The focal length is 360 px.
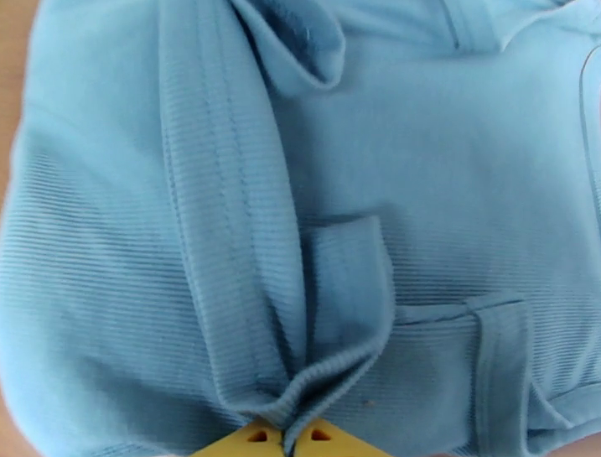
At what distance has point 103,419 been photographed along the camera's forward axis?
0.079 m

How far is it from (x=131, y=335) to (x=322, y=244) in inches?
2.40

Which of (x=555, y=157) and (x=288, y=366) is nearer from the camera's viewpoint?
(x=288, y=366)

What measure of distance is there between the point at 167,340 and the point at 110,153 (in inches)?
2.28

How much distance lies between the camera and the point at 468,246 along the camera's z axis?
110mm

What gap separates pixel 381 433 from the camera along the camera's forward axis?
93mm

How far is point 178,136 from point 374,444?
0.106 meters

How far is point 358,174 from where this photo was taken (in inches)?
4.27

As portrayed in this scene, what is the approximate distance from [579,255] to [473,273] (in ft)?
0.223

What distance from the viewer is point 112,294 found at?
0.291 ft

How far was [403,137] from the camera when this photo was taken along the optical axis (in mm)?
113

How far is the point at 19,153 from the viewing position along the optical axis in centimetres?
8.8

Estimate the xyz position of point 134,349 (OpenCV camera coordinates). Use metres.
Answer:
(-0.047, 0.034, 0.088)

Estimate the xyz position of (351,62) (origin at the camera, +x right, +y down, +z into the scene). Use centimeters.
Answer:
(1.8, -5.9, 11.4)

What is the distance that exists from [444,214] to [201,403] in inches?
3.81

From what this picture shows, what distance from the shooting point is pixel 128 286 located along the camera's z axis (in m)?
0.091

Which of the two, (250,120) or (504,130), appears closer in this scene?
(250,120)

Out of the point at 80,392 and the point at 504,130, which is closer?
the point at 80,392

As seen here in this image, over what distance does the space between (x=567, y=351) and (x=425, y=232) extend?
9.1 centimetres

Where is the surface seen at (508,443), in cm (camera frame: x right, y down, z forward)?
(7.9, 7.9, 9.5)

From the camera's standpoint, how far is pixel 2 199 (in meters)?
0.096
